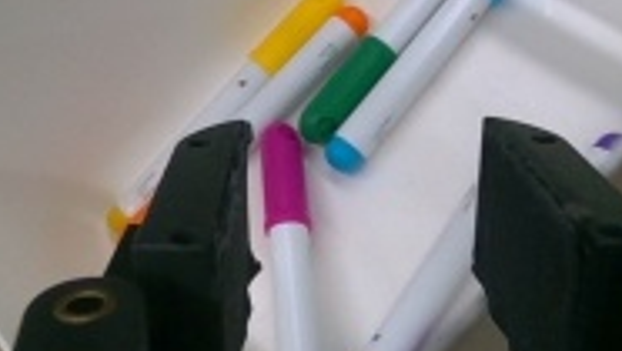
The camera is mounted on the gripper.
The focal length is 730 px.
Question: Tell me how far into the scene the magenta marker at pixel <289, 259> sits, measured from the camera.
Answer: 26.1 cm

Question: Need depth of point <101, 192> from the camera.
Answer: 29.9 cm

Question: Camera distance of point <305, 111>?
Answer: 28.5 cm

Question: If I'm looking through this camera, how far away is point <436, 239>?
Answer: 26.3 cm

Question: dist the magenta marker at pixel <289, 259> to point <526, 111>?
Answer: 10.3 cm

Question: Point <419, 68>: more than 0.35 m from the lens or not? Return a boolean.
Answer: False

